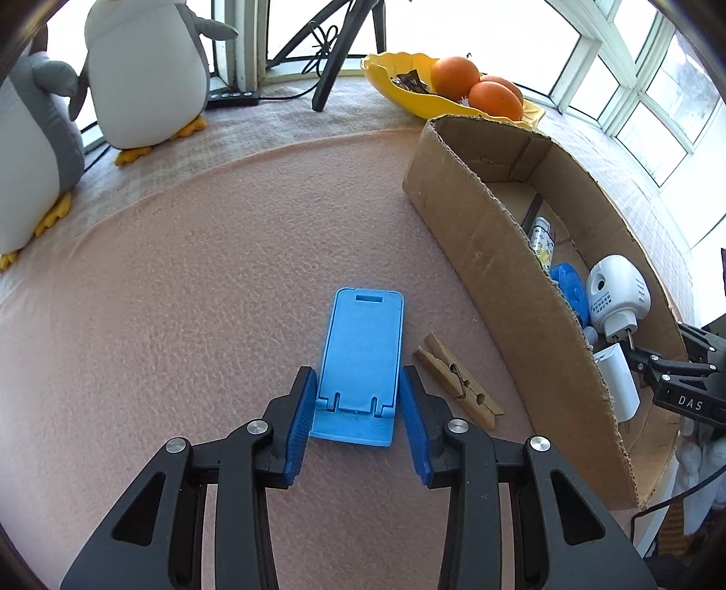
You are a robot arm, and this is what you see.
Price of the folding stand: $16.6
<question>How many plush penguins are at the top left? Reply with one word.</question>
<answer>Two</answer>
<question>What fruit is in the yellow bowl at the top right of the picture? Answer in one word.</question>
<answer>Oranges</answer>
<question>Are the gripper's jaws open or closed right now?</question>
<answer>The gripper is open, with its jaws apart on either side of the blue object.</answer>
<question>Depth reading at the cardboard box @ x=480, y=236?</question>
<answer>Approximately 5.0 inches.</answer>
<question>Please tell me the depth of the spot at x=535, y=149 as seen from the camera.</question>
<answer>Approximately 7.5 inches.</answer>
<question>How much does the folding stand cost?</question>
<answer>It costs $16.6</answer>
